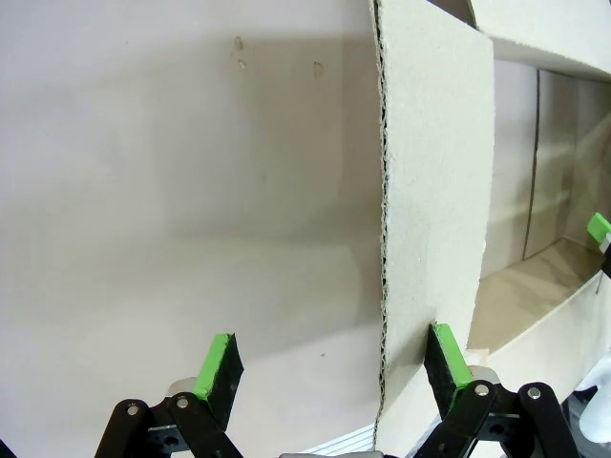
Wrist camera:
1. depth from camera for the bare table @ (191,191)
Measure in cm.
22.1 cm
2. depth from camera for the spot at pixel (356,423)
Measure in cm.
39.2 cm
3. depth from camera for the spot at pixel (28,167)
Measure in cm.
17.0 cm
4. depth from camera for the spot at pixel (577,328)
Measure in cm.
32.4 cm
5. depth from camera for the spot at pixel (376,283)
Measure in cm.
31.5 cm
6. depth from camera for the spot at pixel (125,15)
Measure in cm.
16.4 cm
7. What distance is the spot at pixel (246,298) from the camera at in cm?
26.7 cm
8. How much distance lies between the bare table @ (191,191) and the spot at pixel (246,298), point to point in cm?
9.6 cm
